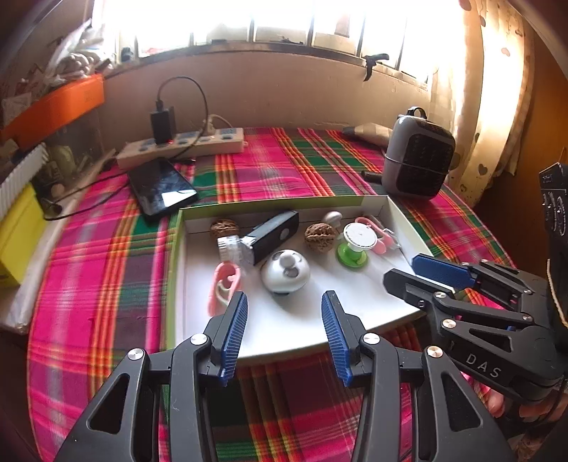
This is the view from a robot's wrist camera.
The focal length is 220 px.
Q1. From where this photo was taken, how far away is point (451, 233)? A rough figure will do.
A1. 28 cm.

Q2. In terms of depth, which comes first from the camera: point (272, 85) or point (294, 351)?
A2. Point (294, 351).

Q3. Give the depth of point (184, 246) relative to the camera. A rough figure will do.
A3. 20 cm.

